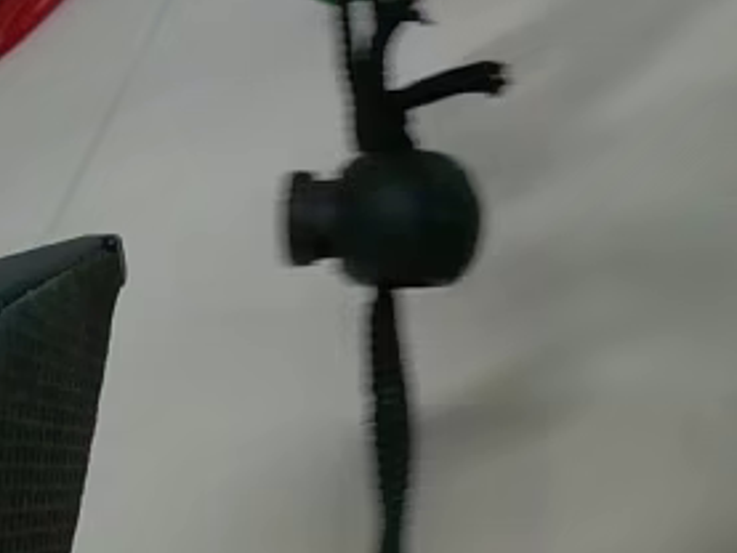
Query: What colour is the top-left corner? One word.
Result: Red
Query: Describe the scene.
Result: A blurry, dark rounded object with a short cylindrical part on its left side is seen against a pale grey-white surface. Dark strap- or cable-like pieces extend above and below it. A dark, textured piece, probably a gripper finger, comes in from the left edge, and something red shows in the top-left corner.
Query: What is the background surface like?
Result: It is a plain, pale grey-white surface with soft shadows.
Query: Checking: how far is the surface at 597,397 from my camera right now? (in mm)
Result: It's 162 millimetres away.
